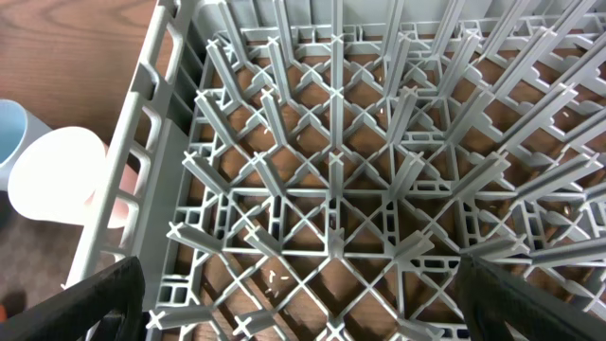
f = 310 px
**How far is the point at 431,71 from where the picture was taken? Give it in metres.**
Approximately 0.324 m

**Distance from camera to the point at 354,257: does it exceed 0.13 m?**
Yes

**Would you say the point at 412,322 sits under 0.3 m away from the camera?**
Yes

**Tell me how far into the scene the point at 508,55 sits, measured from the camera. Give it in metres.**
Approximately 0.321 m

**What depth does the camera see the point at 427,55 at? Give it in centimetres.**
Approximately 32.2 cm

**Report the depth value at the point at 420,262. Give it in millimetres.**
Approximately 247 mm

